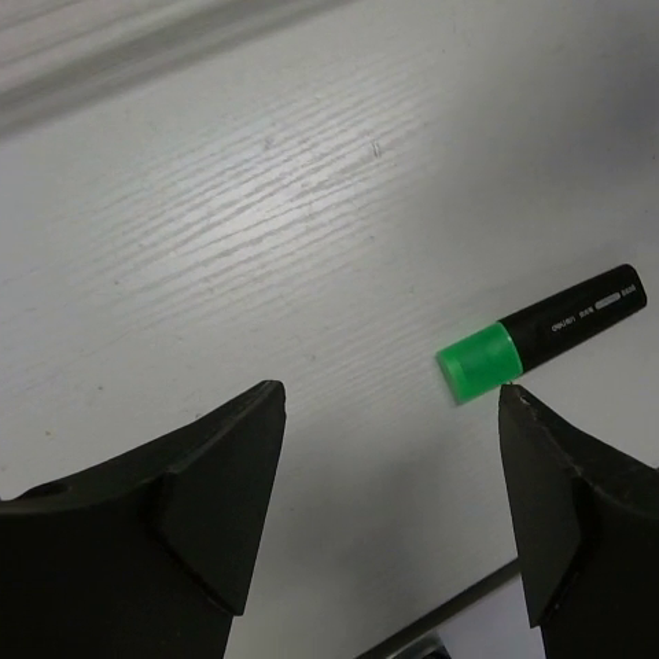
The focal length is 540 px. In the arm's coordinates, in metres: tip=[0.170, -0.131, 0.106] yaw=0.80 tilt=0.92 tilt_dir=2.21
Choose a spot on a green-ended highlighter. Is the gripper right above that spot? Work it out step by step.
Green-ended highlighter: pixel (544, 334)
Spot straight below the gripper: (354, 374)
Gap right in the picture ≈ 0.085 m
Gap up in the picture ≈ 0.019 m
Picture right, in the arm's axes = (cos(yaw), sin(yaw)) = (cos(0.80), sin(0.80)) = (0.697, 0.717)
Picture up, in the arm's axes = (-sin(yaw), cos(yaw)) = (-0.717, 0.697)
Move = gap right × picture right + gap up × picture up = 0.085 × (0.697, 0.717) + 0.019 × (-0.717, 0.697) = (0.046, 0.074) m
Goal = tip + move = (0.170, -0.131) + (0.046, 0.074) = (0.216, -0.057) m
Length of the move = √(0.046² + 0.074²) = 0.087 m
Lined up (within 0.02 m)? 0.087 ≥ 0.02, so no
